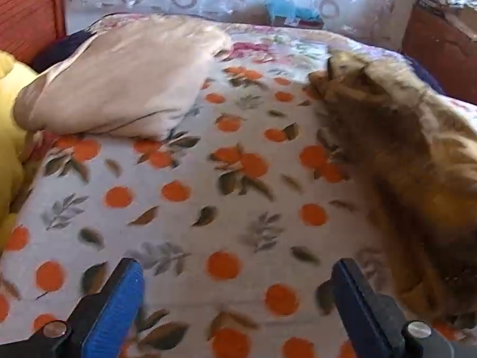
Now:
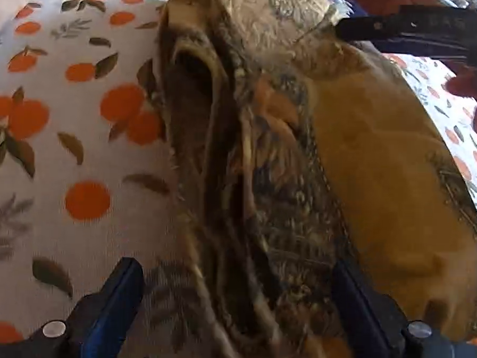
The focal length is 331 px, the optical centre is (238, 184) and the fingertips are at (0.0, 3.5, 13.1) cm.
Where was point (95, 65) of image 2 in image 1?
[282, 130]
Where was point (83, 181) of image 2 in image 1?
[307, 204]
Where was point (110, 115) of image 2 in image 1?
[309, 164]
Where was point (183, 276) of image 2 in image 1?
[378, 253]
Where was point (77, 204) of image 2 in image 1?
[308, 216]
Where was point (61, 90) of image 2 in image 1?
[268, 146]
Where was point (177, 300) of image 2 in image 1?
[375, 267]
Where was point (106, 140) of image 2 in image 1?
[312, 179]
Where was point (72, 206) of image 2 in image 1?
[305, 218]
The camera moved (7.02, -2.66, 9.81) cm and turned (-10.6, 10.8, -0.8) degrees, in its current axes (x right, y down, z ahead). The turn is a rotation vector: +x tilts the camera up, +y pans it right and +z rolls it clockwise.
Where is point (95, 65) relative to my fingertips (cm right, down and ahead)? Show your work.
In image 1: (282, 130)
Lens distortion: too large to triangulate
Depth ≈ 16.7 cm
Right of the camera ≈ -8.1 cm
Down from the camera ≈ -6.8 cm
From the fingertips = (right, down, depth) - fingertips = (-8.1, -6.8, 16.7) - (0.0, 3.5, 13.1) = (-8.1, -10.3, 3.6) cm
If I closed now, would that point be between the fingertips? no
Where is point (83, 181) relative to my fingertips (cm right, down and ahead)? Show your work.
In image 1: (307, 204)
Lens distortion: too large to triangulate
Depth ≈ 12.7 cm
Right of the camera ≈ -6.5 cm
Down from the camera ≈ -0.1 cm
From the fingertips = (right, down, depth) - fingertips = (-6.5, -0.1, 12.7) - (0.0, 3.5, 13.1) = (-6.5, -3.6, -0.4) cm
If I closed now, would that point be between the fingertips? no
